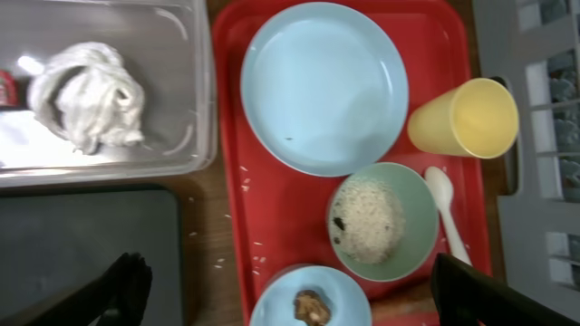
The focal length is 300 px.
Compared with the left side of the image, does the right side show more or less of the pale whitish-green bowl at <410, 254>?
1) less 2) more

2) more

If the gripper swept sideways toward the yellow cup, which of its sides, left or right, would the gripper reach last, as seen from the camera?
1) right 2) left

1) right

